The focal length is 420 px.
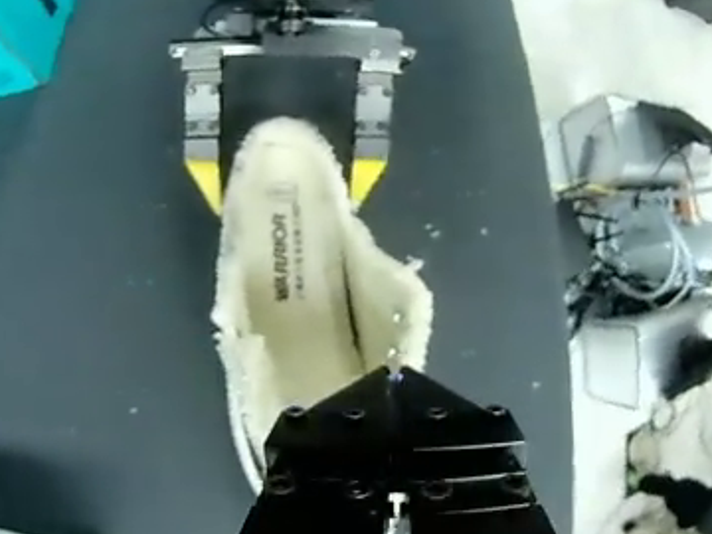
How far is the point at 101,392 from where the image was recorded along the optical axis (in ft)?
0.802

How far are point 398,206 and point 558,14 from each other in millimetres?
1481

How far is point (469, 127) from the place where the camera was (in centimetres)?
30.1

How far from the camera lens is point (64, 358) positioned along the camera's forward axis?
240 mm

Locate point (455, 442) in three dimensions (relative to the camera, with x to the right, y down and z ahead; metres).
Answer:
(0.020, 0.038, 0.082)

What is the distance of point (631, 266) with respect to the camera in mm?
910

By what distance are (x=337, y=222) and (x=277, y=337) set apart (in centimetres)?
7.5

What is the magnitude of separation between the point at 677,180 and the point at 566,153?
0.340 meters

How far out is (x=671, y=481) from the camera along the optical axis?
879 millimetres

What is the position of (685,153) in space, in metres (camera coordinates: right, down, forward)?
(0.876, -0.284, 0.831)

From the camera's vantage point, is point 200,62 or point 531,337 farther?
point 531,337

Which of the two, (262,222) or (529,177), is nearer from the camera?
(262,222)

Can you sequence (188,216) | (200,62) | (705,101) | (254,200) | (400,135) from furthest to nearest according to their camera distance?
(705,101)
(400,135)
(188,216)
(254,200)
(200,62)

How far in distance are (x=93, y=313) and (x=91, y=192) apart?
0.083 m

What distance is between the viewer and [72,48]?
0.813 feet

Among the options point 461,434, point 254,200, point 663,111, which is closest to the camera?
point 461,434

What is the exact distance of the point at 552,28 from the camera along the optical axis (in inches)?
47.54

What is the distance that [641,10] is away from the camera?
1.332 m

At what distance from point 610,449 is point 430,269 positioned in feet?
4.343

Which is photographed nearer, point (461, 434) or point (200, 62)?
point (461, 434)

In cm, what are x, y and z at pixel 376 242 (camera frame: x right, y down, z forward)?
(1.4, -1.7, 28.3)

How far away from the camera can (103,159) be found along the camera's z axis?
25.3 cm

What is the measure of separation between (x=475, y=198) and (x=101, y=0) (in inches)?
14.06
